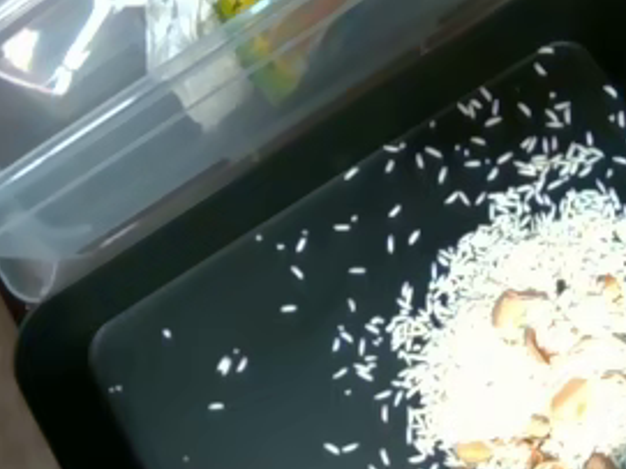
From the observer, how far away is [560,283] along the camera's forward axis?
28.9cm

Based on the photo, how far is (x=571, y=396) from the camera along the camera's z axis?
281mm

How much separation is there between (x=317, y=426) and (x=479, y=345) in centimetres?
7.3

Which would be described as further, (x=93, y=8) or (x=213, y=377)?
(x=93, y=8)

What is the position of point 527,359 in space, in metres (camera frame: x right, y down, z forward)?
(0.085, 0.049, 0.287)

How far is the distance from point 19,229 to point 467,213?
171 millimetres

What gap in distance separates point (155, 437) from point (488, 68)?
207 millimetres

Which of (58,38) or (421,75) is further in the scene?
(58,38)

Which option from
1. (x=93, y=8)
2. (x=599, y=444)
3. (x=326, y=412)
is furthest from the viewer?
(x=93, y=8)

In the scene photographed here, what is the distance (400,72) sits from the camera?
12.00 inches

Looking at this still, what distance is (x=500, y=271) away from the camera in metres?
0.295

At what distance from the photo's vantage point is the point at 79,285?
316 millimetres

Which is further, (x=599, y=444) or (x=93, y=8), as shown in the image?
(x=93, y=8)

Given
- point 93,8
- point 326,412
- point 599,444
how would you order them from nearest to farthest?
point 599,444
point 326,412
point 93,8

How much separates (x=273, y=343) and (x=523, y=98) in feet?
0.472

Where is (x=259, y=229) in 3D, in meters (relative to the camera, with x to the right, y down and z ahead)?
(-0.021, -0.001, 0.321)

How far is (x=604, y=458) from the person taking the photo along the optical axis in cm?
27.5

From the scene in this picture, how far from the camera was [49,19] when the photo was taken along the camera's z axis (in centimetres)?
36.0

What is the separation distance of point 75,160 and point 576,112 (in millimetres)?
191

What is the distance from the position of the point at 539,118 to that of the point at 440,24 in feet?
0.189

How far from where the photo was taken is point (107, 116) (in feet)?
0.766

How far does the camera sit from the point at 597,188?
0.292 m

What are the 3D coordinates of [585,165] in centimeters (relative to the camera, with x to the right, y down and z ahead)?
(11.0, -2.8, 29.4)
